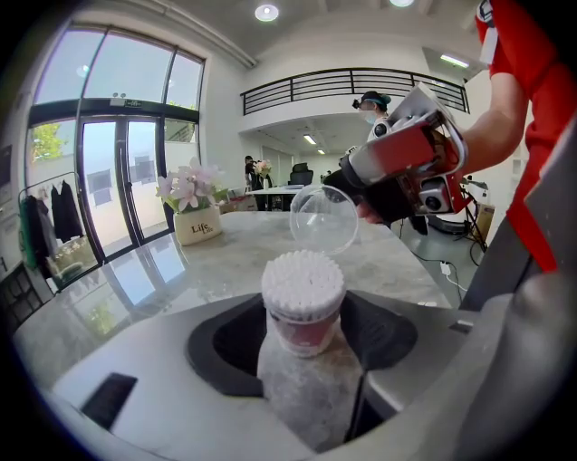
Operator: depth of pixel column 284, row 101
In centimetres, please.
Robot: I'd say 264.2 centimetres.
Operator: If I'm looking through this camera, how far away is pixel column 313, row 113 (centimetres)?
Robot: Roughly 247.7 centimetres.
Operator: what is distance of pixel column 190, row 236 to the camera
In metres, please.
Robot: Looks like 0.293 metres.
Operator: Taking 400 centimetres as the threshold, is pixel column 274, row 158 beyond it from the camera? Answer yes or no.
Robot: yes
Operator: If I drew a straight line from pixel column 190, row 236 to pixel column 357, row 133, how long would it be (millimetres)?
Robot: approx 5170 millimetres
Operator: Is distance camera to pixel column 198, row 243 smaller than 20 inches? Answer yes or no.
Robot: yes
